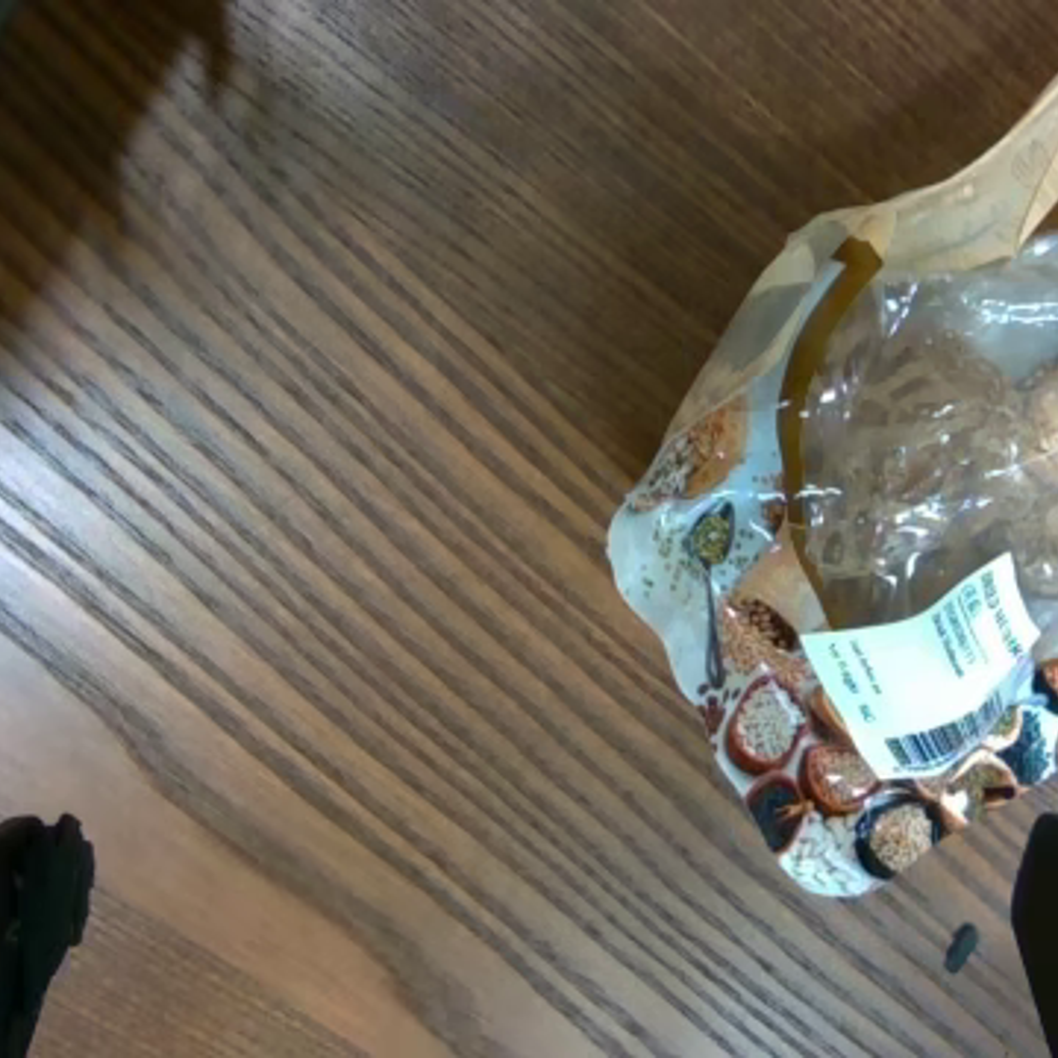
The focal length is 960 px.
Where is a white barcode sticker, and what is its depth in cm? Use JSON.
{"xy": [915, 671], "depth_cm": 17.1}
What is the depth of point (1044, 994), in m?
0.090
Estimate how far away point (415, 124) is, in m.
0.169
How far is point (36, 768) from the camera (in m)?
0.207
